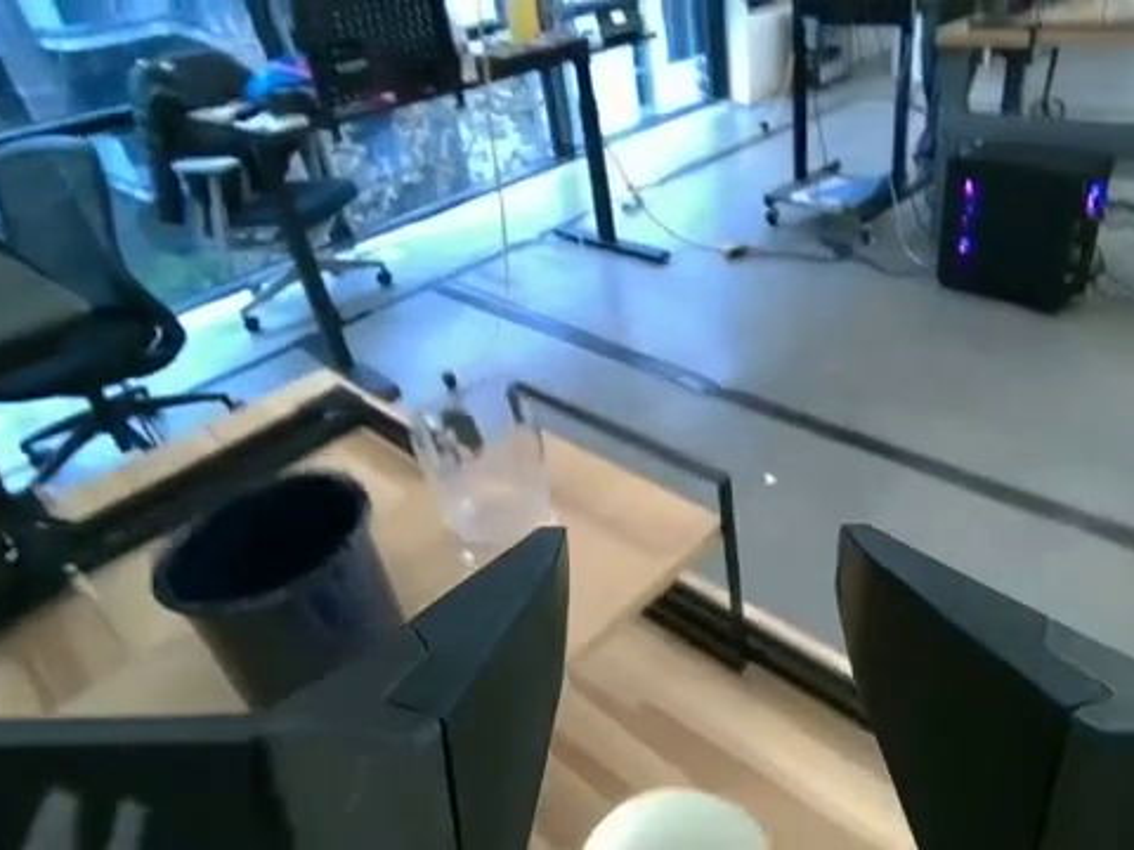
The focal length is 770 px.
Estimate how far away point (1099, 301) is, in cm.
280.1
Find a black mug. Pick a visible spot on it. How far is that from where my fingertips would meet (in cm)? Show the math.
Where the fingertips would meet: pixel (716, 557), depth ≈ 10.9 cm
Black mug: pixel (277, 530), depth ≈ 39.8 cm
Ahead = object depth − fingertip depth = 39.8 − 10.9 = 28.9 cm
Right of the fingertips ≈ -20.1 cm
Down from the fingertips ≈ 3.5 cm
Total distance = √(ahead² + right² + down²) = √(28.9² + (-20.1)² + 3.5²) = 35.4 cm
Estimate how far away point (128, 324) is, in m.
2.303
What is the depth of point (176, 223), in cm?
307.6
